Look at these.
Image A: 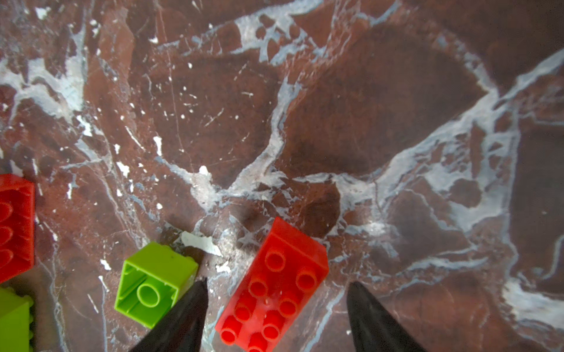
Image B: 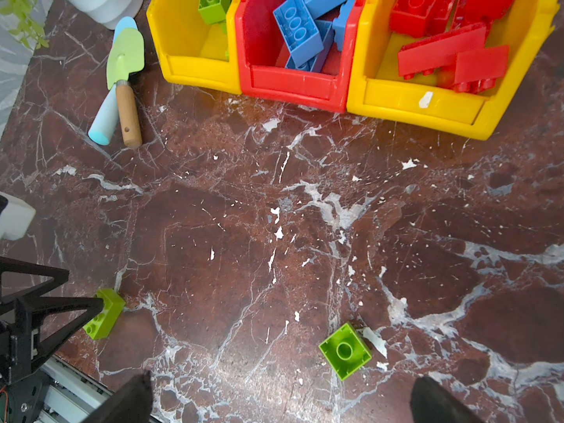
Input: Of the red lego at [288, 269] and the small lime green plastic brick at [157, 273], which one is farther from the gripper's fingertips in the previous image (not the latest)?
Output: small lime green plastic brick
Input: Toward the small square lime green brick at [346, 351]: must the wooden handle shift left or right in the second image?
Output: right
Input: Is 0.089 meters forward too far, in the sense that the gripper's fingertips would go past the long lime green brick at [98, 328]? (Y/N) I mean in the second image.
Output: N.
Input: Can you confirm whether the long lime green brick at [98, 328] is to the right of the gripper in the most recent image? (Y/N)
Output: N.
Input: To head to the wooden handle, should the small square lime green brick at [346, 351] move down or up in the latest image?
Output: up
